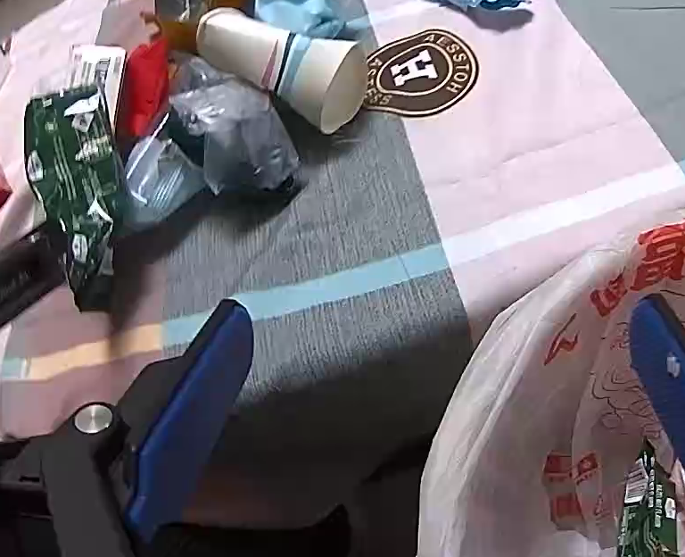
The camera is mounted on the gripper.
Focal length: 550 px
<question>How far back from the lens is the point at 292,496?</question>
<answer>32.0 cm</answer>
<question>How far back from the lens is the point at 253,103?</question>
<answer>28.1 cm</answer>
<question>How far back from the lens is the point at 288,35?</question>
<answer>27.5 cm</answer>
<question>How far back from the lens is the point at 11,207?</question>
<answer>35.1 cm</answer>
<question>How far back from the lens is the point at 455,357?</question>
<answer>25.6 cm</answer>
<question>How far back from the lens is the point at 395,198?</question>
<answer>28.4 cm</answer>
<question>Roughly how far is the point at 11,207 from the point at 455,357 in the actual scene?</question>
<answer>32.3 cm</answer>
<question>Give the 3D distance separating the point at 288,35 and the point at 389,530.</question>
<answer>56.3 cm</answer>
